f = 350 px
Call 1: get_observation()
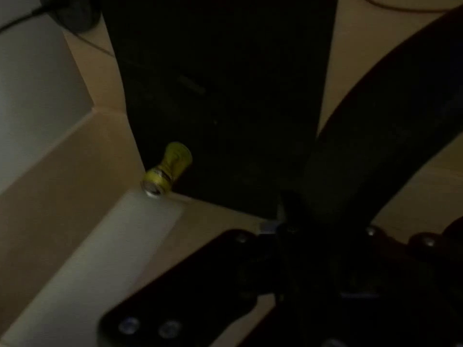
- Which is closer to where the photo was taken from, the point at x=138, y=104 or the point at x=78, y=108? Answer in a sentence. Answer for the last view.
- The point at x=138, y=104 is closer.
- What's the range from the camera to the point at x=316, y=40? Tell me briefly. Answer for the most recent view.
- Approximately 506 millimetres.
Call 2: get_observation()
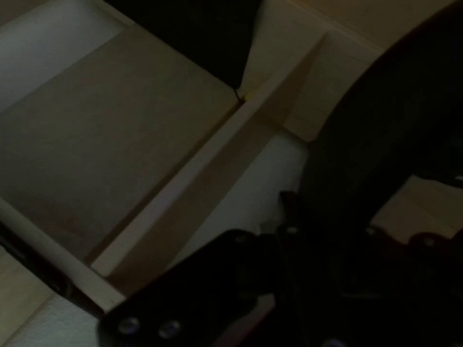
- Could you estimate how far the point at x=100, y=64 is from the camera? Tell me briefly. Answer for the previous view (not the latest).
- Roughly 727 millimetres from the viewpoint.
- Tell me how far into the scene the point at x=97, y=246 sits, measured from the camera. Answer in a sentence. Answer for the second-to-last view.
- I'd estimate 873 millimetres.
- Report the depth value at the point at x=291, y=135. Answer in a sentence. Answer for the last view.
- I'd estimate 750 millimetres.
